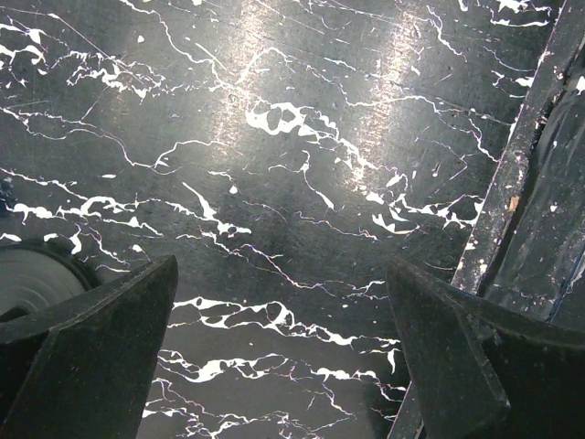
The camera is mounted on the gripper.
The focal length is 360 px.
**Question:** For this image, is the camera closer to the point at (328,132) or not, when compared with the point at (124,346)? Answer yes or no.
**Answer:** No

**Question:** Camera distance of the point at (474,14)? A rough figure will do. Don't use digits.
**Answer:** Twenty-six centimetres

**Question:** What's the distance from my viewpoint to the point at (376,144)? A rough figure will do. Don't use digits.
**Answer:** Twenty-eight centimetres

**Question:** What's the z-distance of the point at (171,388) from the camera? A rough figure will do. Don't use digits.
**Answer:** Thirty-one centimetres

